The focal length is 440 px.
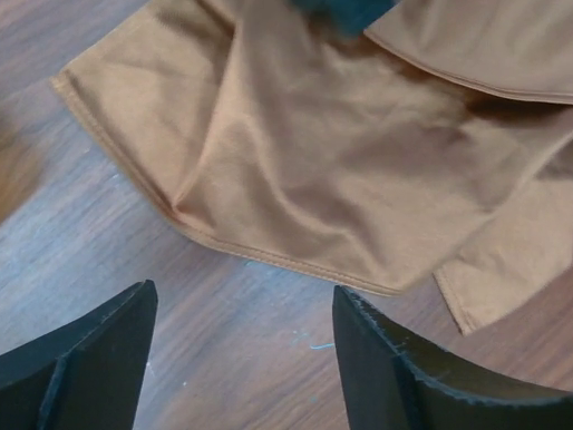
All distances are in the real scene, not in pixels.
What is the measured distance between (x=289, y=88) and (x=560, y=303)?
9.62 inches

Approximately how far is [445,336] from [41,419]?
0.275 meters

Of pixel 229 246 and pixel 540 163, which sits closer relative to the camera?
pixel 229 246

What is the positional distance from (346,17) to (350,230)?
0.503 ft

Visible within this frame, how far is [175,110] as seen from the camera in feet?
0.797

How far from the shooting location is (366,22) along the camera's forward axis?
5.58 inches

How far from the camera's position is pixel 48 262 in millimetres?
235

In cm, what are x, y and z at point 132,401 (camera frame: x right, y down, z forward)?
(-4.4, 5.3, 12.0)

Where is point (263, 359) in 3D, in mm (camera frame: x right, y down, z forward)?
(-14, 90, 269)

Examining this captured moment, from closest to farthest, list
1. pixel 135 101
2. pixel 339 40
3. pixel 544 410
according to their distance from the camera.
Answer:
pixel 544 410 → pixel 135 101 → pixel 339 40

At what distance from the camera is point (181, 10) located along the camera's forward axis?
9.37 inches

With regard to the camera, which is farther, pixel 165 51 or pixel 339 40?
pixel 339 40

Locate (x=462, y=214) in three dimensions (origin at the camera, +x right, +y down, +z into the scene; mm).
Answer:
(115, 0, 290)

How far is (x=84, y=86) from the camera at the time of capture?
23.1cm

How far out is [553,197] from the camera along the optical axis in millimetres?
304

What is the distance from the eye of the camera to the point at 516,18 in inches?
11.18

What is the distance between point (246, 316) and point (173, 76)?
0.147 meters

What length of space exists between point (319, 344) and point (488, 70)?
0.676 ft

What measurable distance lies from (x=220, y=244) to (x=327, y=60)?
0.126 meters

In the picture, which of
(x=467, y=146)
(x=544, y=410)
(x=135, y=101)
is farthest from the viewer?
(x=467, y=146)

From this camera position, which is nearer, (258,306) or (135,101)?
(135,101)

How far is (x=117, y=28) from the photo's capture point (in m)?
0.232

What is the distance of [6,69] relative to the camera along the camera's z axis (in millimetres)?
222
